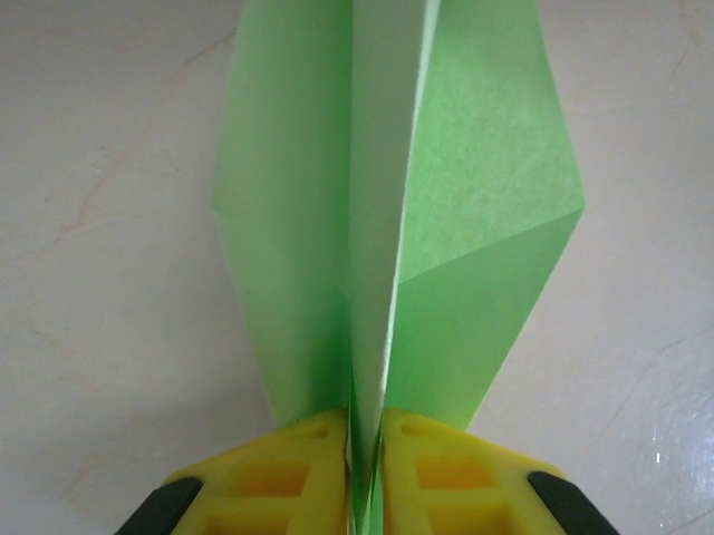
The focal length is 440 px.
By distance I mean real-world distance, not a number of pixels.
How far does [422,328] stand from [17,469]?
10.1 cm

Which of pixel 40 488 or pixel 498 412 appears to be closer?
pixel 40 488

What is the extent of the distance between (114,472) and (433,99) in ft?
0.389

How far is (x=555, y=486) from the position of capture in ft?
0.198

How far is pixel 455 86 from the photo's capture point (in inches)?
4.23

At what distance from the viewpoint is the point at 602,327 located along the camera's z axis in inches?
5.08

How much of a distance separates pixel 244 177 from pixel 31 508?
92mm

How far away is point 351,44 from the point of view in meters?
0.098

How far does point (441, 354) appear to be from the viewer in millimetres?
117

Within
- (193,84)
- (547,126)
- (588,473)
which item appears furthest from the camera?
(588,473)

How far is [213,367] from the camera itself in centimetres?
10.6

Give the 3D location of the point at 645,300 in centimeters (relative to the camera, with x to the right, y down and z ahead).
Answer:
(8.7, 1.0, 13.1)

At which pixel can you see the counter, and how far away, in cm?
[100, 223], 9.5 cm

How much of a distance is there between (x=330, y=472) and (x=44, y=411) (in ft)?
0.246

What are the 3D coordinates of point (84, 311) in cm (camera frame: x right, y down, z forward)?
(-6.1, 1.0, 9.7)

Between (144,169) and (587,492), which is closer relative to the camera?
(144,169)

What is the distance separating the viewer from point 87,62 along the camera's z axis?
9.0 centimetres

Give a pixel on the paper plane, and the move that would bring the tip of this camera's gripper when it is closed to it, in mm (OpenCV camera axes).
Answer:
(480, 211), offset (30, -49, 21)

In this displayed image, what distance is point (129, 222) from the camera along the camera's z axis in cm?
9.6
